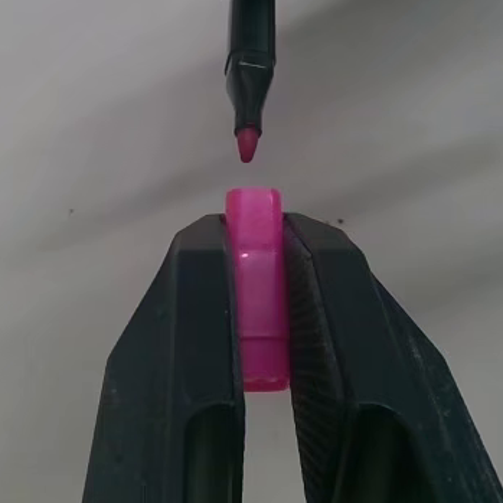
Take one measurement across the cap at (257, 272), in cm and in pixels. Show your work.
Real size ≈ 3.2 cm
Opposite edges: (252, 187), (264, 391)
Apparent size = √((264 − 252)² + (391 − 187)²) = 204 px
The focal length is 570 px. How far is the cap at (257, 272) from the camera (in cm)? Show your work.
Distance from the camera = focal length × real size ÷ apparent size = 570 × 3.2 ÷ 204 = 8.9 cm
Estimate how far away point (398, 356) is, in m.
0.06
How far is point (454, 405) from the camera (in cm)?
6.1
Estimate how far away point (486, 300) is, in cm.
15.5
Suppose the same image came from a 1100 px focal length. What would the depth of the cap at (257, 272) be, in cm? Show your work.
Distance from the camera = focal length × real size ÷ apparent size = 1100 × 3.2 ÷ 204 = 17.3 cm
